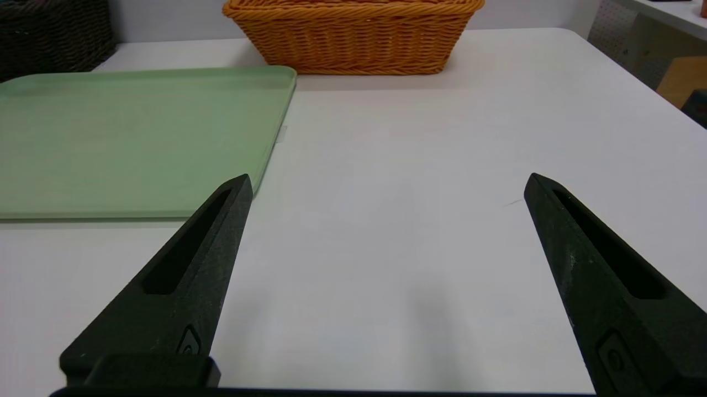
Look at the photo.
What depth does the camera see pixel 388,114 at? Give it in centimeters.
About 37.1 cm
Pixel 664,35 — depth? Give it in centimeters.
About 69.5 cm
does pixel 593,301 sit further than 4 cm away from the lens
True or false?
True
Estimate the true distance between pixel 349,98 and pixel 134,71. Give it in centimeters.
About 28.9 cm
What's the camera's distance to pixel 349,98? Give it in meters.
About 0.403 m
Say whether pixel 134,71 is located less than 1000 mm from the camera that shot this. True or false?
True
